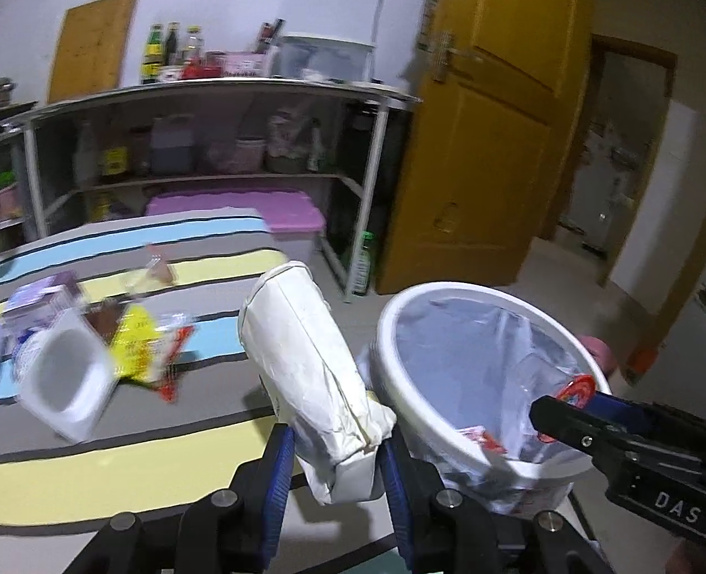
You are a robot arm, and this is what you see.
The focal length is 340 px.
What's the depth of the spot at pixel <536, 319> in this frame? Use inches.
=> Roughly 14 in from the viewpoint.
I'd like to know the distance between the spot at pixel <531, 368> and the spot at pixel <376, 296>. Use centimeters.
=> It comes to 94 cm.
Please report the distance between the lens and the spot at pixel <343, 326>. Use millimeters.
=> Roughly 1108 mm from the viewpoint.
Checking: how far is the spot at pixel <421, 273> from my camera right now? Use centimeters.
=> 133 cm.
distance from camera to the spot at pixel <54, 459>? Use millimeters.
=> About 126 mm from the camera.
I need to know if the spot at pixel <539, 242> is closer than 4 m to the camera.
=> Yes.
